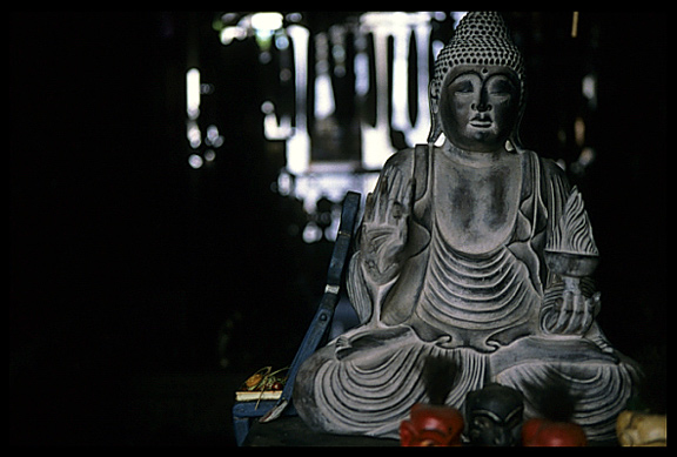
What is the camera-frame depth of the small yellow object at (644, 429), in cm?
304.1
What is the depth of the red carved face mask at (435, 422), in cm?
302.7
